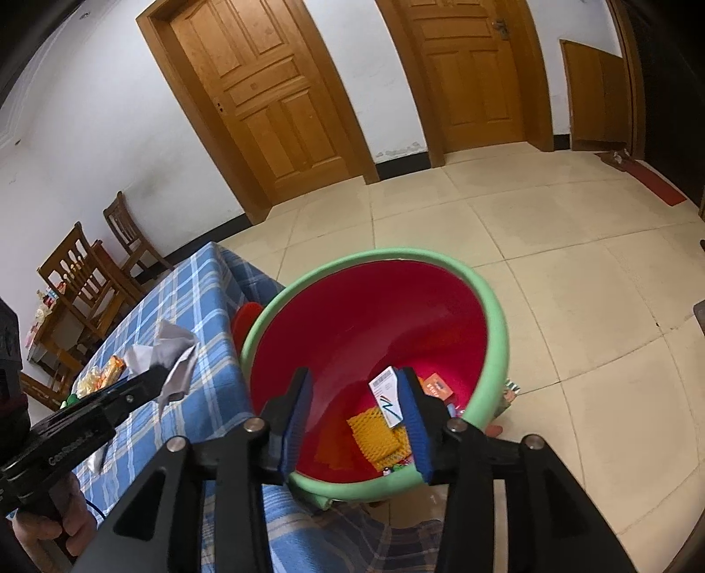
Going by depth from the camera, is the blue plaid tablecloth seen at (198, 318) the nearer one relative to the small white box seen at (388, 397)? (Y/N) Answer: Y
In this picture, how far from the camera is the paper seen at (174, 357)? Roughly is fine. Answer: 0.15 meters
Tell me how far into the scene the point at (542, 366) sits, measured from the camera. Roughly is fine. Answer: 0.61 meters
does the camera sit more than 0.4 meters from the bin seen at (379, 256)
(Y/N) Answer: N
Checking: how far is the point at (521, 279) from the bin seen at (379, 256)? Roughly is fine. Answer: 0.77 meters
